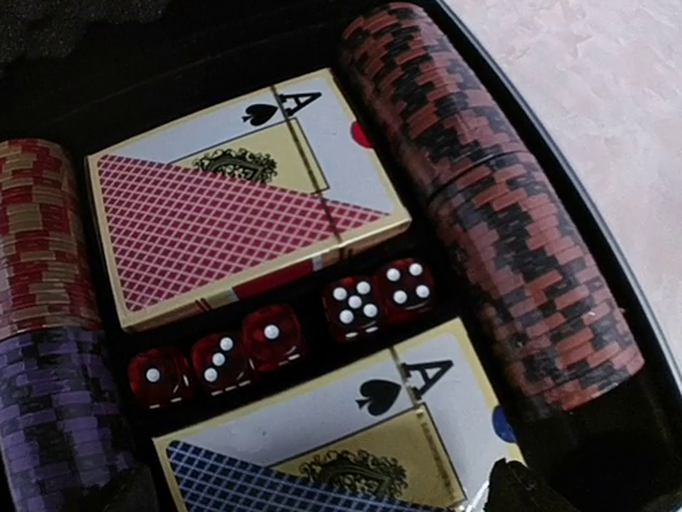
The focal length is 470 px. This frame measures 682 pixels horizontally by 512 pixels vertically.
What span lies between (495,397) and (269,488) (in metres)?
0.064

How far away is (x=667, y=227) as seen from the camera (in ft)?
0.556

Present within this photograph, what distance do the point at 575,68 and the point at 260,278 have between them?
18.3cm

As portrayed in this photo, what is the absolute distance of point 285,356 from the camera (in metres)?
0.128

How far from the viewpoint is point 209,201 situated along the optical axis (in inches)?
5.41

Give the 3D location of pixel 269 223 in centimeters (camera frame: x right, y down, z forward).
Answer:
(-2.1, -0.9, 13.5)

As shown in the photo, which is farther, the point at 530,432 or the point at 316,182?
the point at 316,182

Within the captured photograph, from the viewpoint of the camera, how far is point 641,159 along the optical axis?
18.2 centimetres

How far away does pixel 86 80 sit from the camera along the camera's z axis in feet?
0.451

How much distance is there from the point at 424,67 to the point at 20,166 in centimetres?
13.0

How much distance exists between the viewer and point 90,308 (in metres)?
0.122

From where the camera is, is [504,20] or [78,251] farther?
[504,20]

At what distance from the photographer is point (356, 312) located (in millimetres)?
131

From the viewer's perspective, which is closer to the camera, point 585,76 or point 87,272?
point 87,272

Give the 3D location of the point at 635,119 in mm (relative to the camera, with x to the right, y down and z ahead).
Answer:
(142, -65, 191)

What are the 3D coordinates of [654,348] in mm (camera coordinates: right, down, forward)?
(94, 27, 118)

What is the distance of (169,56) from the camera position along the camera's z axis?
14.3 centimetres

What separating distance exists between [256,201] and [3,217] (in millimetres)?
78

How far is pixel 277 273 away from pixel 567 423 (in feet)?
0.320

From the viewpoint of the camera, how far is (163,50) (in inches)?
5.60

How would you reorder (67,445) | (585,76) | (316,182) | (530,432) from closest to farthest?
(67,445) → (530,432) → (316,182) → (585,76)

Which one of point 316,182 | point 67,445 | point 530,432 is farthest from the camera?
point 316,182

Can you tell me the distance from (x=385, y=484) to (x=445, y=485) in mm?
16
